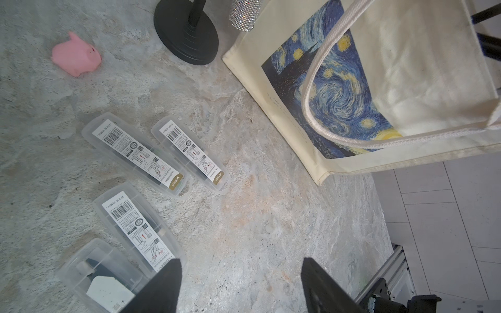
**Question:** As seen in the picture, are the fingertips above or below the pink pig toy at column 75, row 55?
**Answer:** In the picture, the fingertips are below the pink pig toy at column 75, row 55.

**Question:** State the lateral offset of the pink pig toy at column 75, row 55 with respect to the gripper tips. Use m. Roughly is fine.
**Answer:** Maybe 0.19 metres to the left.

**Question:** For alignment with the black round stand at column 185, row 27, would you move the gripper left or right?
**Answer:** The answer is left.

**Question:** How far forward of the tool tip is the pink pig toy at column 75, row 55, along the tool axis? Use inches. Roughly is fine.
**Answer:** I'd say 7 inches.

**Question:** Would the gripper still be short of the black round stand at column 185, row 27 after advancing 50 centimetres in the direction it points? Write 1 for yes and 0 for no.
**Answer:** 0

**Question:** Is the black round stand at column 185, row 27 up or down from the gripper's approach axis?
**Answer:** The gripper should go up.

